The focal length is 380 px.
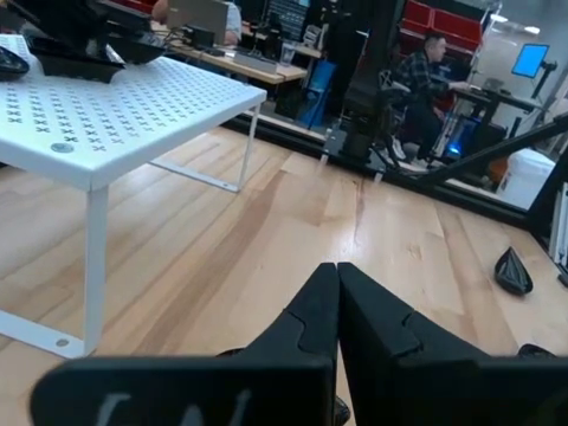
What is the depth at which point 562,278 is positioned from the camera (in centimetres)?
56.1

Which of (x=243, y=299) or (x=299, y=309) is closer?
(x=299, y=309)

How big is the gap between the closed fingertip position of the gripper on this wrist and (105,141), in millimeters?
174

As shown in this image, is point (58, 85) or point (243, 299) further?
point (243, 299)

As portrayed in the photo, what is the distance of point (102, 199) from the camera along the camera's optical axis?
0.21 meters

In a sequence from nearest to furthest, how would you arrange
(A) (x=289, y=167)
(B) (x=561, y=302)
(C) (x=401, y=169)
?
(B) (x=561, y=302) < (A) (x=289, y=167) < (C) (x=401, y=169)

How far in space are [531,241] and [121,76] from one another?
711 millimetres

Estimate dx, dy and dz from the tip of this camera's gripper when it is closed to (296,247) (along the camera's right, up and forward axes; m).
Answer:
(-0.001, -0.020, 0.336)

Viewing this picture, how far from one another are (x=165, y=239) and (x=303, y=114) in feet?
10.30

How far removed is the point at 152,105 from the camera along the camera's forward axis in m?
0.30

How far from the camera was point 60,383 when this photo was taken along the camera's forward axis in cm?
3.5

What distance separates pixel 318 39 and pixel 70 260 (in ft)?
11.39

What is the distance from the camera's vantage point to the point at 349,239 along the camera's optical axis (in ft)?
1.63

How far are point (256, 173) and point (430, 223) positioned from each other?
11.67 inches

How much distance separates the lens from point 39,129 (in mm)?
213

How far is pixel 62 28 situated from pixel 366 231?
402 millimetres

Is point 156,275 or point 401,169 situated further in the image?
point 401,169

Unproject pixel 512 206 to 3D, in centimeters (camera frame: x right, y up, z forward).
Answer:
(47.8, 1.4, 77.1)

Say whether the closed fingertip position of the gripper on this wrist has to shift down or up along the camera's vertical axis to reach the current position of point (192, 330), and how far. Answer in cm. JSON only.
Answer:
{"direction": "down", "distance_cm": 7.1}

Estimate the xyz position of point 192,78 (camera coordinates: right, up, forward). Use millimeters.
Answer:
(-98, 144, 418)

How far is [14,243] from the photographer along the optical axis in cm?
33.6

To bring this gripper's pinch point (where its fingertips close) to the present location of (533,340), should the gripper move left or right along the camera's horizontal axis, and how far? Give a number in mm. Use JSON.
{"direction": "right", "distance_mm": 257}

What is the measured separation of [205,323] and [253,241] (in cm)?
14.1

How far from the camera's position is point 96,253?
8.83 inches

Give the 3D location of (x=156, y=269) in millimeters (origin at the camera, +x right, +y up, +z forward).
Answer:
(-115, -51, 354)

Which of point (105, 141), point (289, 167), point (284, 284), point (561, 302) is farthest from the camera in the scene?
point (289, 167)

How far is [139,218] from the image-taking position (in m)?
0.42
